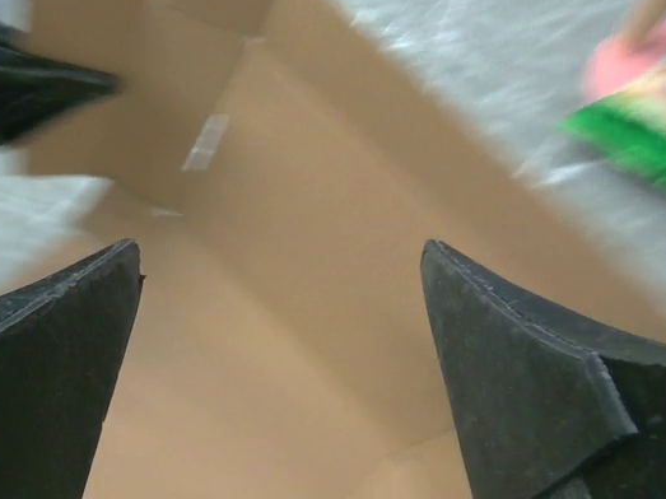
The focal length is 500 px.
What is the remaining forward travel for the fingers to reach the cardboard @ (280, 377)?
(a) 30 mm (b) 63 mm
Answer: (b)
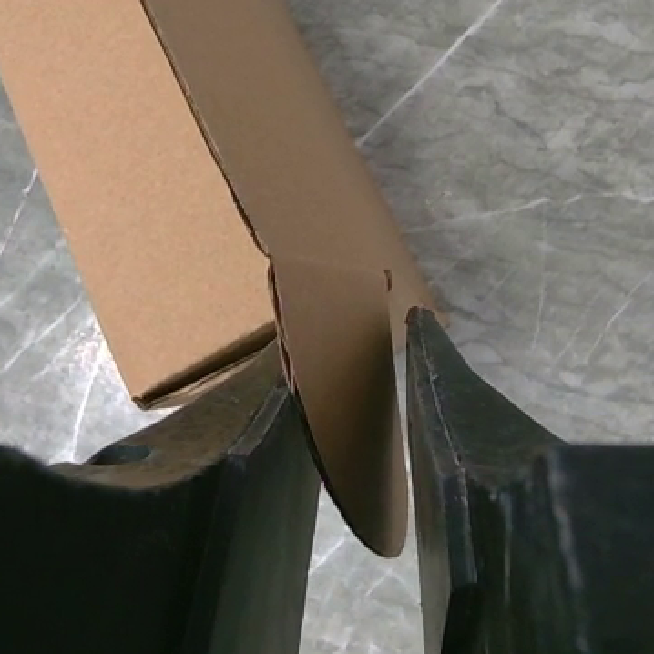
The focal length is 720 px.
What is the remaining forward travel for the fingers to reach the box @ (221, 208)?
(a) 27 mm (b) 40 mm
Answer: (a)
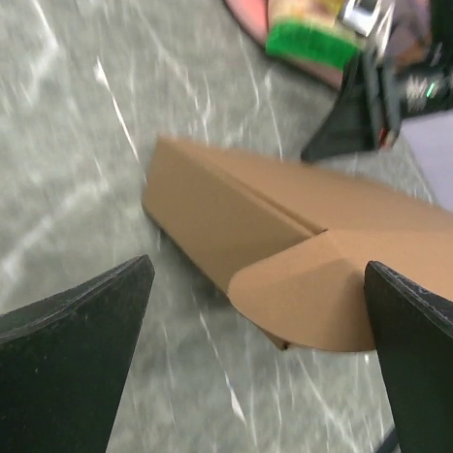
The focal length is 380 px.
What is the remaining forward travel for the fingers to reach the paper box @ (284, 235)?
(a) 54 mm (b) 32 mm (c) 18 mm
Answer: (b)
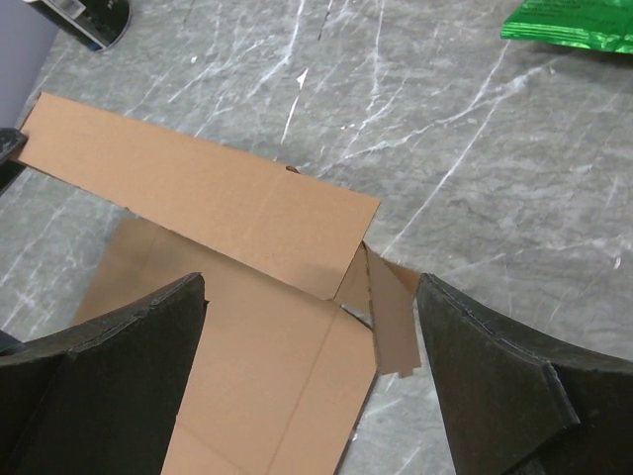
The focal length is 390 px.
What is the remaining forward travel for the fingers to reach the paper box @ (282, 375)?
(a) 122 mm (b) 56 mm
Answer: (b)
